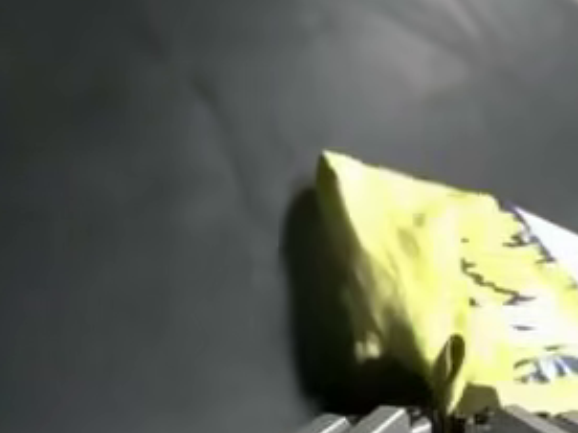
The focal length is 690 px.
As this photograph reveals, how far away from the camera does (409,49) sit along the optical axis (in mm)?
422

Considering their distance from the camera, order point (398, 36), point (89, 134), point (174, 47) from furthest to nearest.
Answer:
point (398, 36), point (174, 47), point (89, 134)

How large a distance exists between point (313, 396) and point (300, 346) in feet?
0.080

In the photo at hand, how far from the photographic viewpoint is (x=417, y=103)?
38.1 centimetres

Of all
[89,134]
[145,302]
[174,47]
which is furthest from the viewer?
[174,47]

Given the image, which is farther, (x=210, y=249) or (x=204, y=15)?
(x=204, y=15)

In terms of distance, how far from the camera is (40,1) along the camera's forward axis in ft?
1.085

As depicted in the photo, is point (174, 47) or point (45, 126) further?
point (174, 47)

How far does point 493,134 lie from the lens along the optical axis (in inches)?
15.19

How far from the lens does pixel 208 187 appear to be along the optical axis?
28.2 centimetres

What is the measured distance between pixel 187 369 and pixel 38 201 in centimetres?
7.9

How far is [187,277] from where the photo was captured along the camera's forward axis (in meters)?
0.248

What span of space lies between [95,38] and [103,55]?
12 millimetres

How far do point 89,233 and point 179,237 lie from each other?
0.030 m

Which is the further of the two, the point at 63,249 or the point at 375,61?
the point at 375,61

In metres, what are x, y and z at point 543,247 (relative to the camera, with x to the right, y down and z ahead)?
(0.122, 0.015, 0.317)

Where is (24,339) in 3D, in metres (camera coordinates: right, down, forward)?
(-0.075, 0.036, 0.214)

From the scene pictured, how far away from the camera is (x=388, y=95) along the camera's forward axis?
1.234ft

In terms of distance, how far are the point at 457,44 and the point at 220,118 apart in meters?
0.207

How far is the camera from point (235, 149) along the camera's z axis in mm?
304

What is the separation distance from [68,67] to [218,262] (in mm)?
112

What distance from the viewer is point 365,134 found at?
34.2 centimetres

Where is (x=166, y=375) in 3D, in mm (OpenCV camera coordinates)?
(-36, 49, 219)
